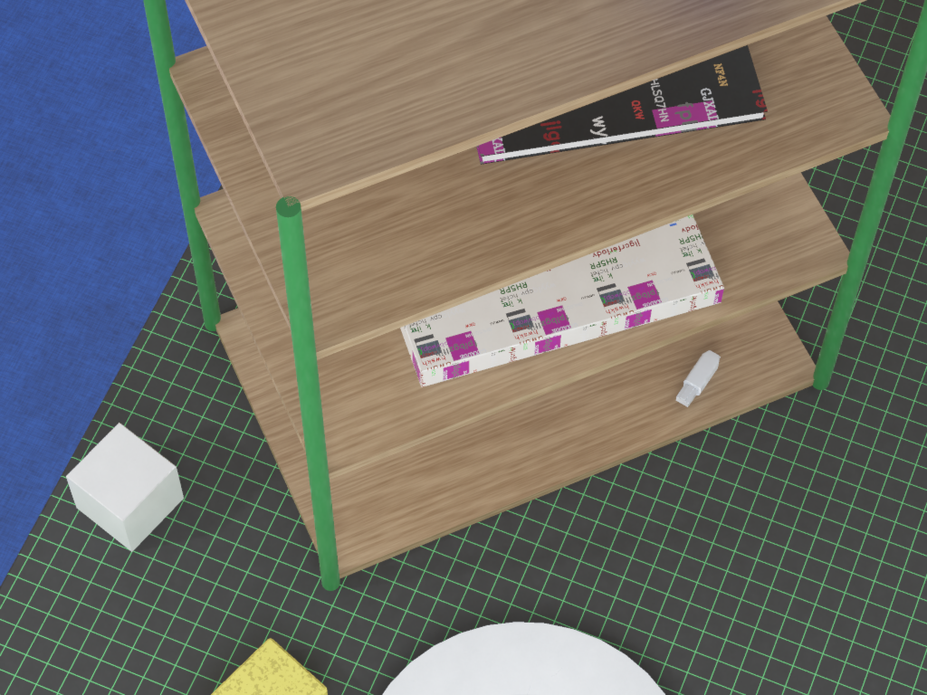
### Is it the case that the surface at (321, 76) is closer to the camera than the plug at (698, 377)? (Y/N)
Y

### Is it the case that the surface at (38, 487) is closer to the camera than the surface at (705, 356)? (Y/N)
N

### Is it the case that the surface at (79, 508) is closer to the camera than the surface at (605, 150)? (Y/N)
N

### Is it the case that the surface at (81, 428) is closer to the camera than the cube at (125, 487)? (Y/N)
N

### Could you work out the distance between the plug at (698, 377) and the surface at (79, 508) (meters)?
0.51

### Tell me the distance from the viewpoint to the surface at (867, 197). (Unit: meters)
1.66

